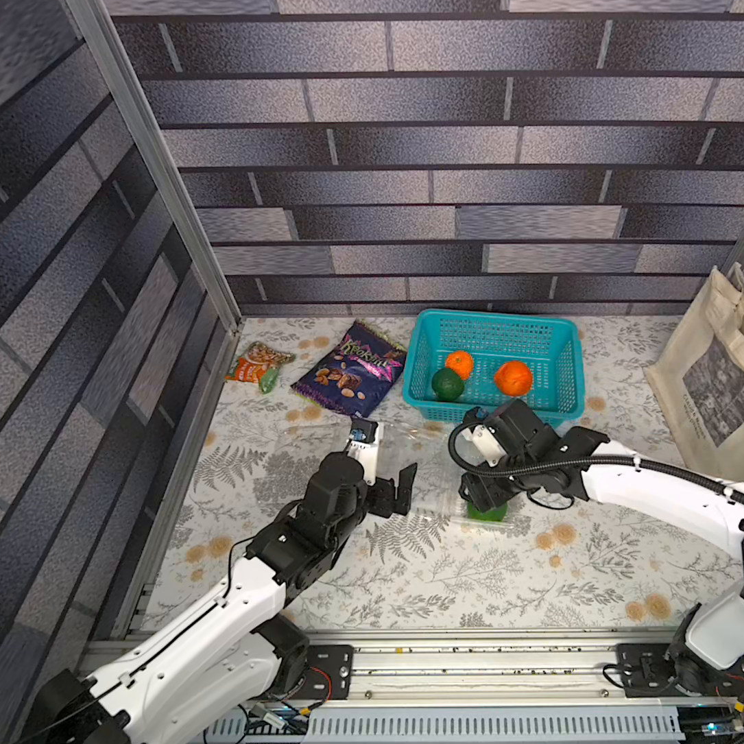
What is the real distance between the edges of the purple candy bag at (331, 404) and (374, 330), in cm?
20.6
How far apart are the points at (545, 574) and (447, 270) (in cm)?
68.3
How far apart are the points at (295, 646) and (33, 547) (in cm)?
38.0
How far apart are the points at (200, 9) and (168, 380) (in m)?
0.649
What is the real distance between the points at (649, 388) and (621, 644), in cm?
53.5
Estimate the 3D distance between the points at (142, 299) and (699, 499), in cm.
94.8
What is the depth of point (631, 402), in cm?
107.9
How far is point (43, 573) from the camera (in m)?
0.689
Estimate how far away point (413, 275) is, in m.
1.186
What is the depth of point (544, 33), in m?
0.809
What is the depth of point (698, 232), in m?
1.098
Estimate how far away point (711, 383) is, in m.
0.935
